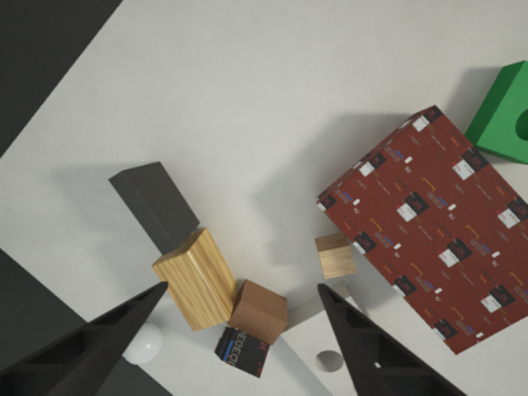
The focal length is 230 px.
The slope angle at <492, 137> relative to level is 0°.
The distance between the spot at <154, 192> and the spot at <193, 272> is 9.1 cm.
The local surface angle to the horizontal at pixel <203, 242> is 90°.
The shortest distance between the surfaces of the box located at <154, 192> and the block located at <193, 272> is 0.7 cm.
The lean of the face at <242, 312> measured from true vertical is 90°.
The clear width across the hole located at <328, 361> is 3.7 cm.
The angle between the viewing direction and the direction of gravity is 16°.
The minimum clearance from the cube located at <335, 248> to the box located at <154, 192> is 14.3 cm.
